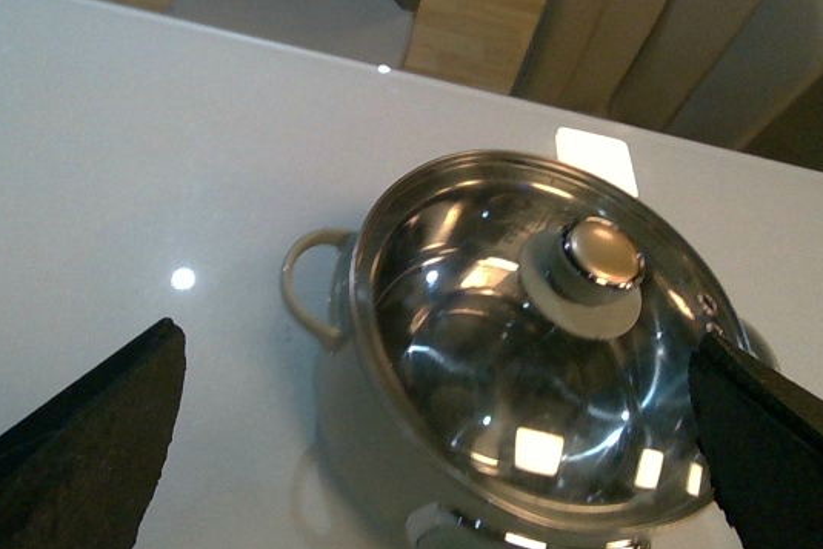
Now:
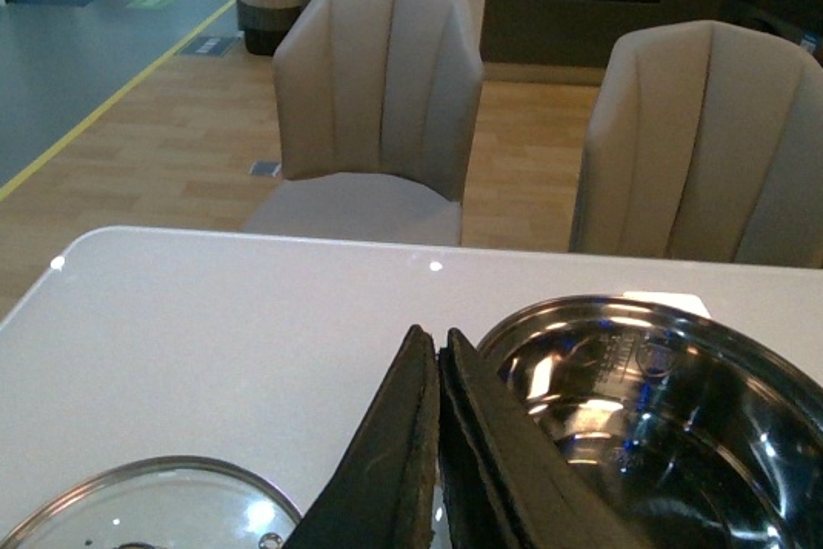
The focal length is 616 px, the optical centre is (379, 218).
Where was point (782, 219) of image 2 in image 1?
[730, 91]
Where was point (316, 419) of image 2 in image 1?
[211, 233]
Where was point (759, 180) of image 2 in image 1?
[721, 47]
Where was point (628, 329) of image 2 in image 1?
[547, 197]
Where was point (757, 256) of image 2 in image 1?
[695, 123]
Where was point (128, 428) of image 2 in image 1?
[3, 217]
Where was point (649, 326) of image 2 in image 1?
[571, 198]
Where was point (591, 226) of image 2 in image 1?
[542, 65]
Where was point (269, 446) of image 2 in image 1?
[157, 256]
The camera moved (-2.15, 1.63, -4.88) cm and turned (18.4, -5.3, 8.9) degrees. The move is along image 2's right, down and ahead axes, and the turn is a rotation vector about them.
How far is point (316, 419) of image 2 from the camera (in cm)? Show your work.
Same point in image 1: (211, 233)
Lens distortion: small
Corrected for the turn = (211, 233) rotated by (-18.4, 5.3, -8.9) degrees = (282, 460)
Shift in y = 460 - 419 = 41 px
Pixels from centre = 460 - 218 = 242 px
Depth = (focal length * move down - pixels from centre * move ahead) / shift = (616 * 1.63 - 242 * (-4.88)) / 41 = (1004.08 - (-1180.96)) / 41 = 2185.04 / 41 = 53.3 cm
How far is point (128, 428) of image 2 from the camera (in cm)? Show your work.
Same point in image 1: (3, 217)
Lens distortion: small
Corrected for the turn = (3, 217) rotated by (-18.4, 5.3, -8.9) degrees = (75, 472)
Shift in x = 75 - 128 = -53 px
Pixels from centre = 75 - 379 = -304 px
Depth = (focal length * move right - pixels from centre * move ahead) / shift = (616 * (-2.15) - (-304) * (-4.88)) / (-53) = (-1324.4 - 1483.52) / (-53) = -2807.92 / (-53) = 53.0 cm
